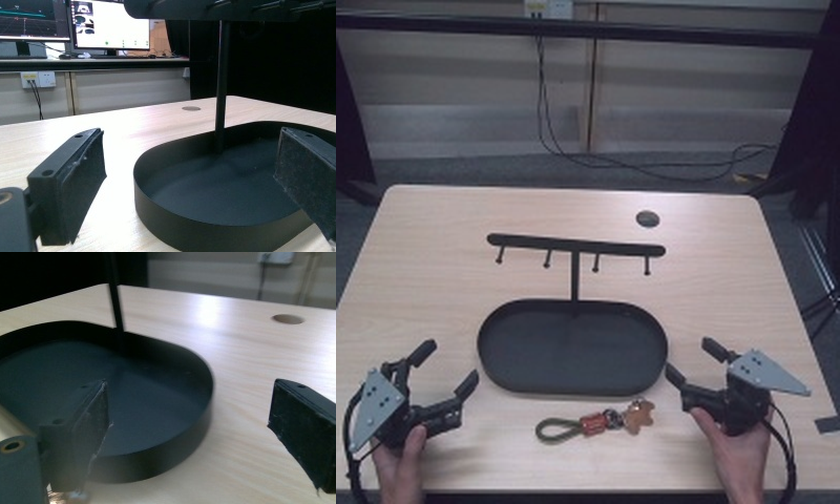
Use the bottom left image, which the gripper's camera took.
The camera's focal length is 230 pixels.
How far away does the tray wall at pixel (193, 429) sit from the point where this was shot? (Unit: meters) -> The camera sees the tray wall at pixel (193, 429) at a depth of 0.155 m.
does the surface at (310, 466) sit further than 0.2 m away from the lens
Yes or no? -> no
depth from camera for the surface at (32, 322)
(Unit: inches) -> From the viewpoint of this photo, the surface at (32, 322) is 17.2 in away.
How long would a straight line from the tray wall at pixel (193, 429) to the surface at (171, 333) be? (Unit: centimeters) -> The Euclidean distance from the tray wall at pixel (193, 429) to the surface at (171, 333) measures 23.0 cm.
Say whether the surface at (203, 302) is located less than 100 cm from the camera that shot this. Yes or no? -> yes
